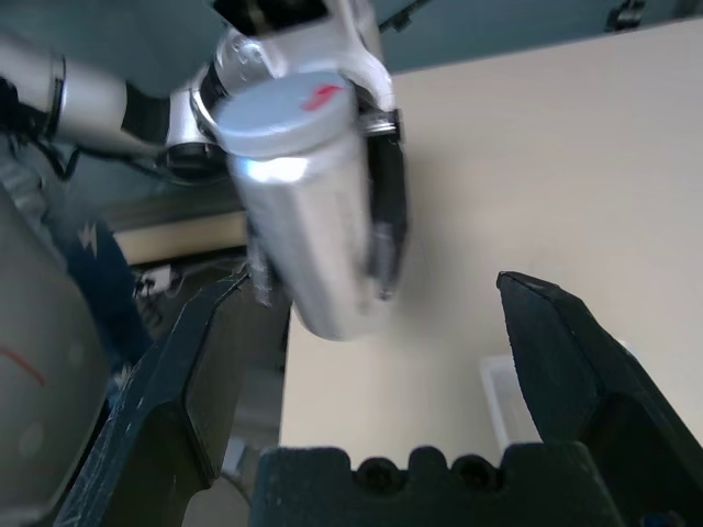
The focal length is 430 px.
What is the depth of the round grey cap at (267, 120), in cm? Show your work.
True span ~ 5.2 cm
Edge pixels: (216, 133), (353, 99)
Apparent span = sqrt((353 - 216)**2 + (133 - 99)**2) = 141 px
Distance from the camera = focal length * true span / apparent span = 430 * 5.2 / 141 = 15.9 cm
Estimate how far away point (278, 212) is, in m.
0.169
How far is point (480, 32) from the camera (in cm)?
120.7
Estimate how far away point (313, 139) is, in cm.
15.1
